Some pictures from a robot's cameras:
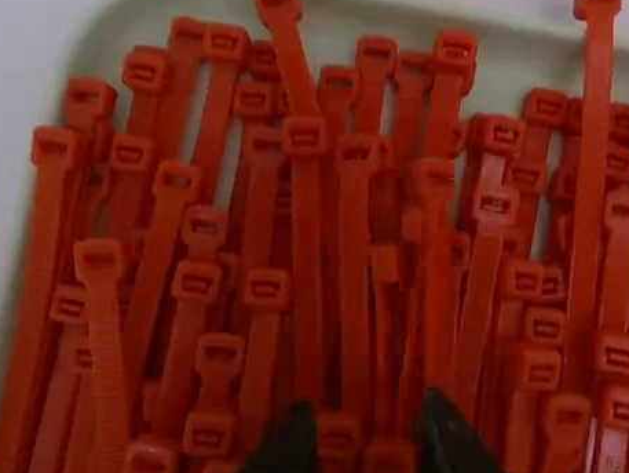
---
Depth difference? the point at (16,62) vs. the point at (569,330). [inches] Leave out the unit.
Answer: 1
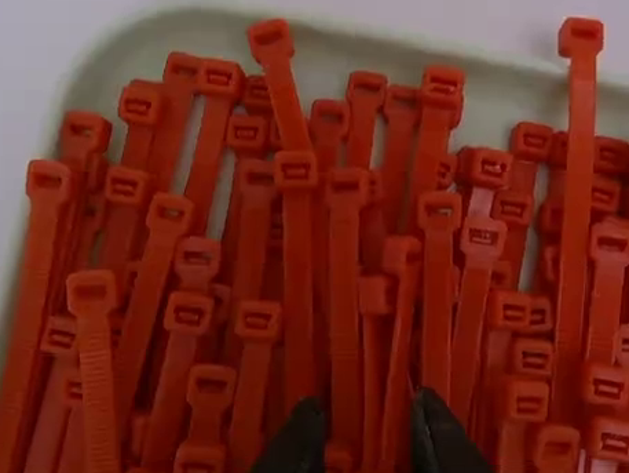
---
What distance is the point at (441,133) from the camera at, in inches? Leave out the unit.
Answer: 5
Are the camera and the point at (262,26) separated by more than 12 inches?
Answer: No
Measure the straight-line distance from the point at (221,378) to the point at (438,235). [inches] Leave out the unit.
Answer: 2
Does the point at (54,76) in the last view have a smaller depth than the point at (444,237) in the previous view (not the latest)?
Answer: No
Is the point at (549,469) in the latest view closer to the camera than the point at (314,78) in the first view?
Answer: Yes
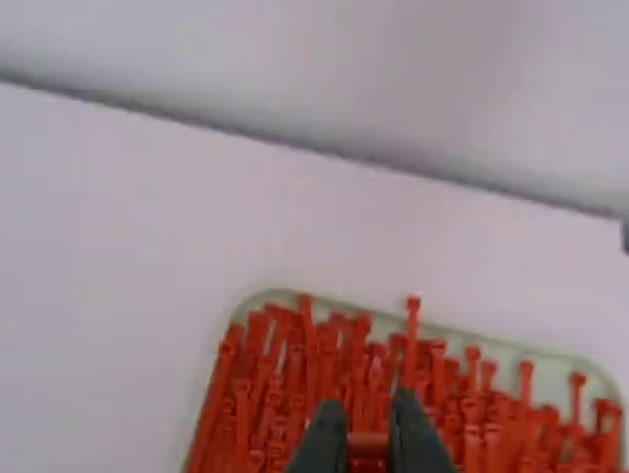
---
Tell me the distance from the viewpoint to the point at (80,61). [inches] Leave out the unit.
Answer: 17
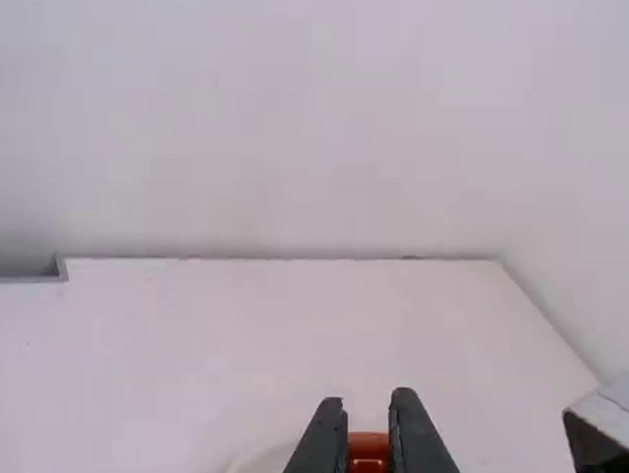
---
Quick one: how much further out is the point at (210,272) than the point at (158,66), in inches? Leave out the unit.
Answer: 6
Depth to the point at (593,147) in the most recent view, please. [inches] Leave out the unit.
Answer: 35
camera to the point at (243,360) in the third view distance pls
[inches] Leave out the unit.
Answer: 13
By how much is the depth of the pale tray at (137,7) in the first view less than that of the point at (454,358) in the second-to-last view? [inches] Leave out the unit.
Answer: 9
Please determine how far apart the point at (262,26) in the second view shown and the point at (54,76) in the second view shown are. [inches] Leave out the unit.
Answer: 2
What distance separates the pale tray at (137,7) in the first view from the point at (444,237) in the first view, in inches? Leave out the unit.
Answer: 3
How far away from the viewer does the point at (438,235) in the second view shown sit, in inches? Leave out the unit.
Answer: 4
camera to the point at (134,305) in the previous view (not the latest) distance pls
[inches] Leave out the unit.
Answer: 14
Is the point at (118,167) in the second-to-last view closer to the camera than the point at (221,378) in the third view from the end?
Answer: No
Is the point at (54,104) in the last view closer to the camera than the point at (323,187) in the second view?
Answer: No
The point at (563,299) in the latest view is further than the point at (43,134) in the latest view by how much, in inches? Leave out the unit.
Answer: 18
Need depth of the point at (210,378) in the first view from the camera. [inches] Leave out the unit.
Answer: 4
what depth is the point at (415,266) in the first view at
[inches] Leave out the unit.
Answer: 4
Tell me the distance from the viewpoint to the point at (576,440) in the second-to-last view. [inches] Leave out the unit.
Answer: 13
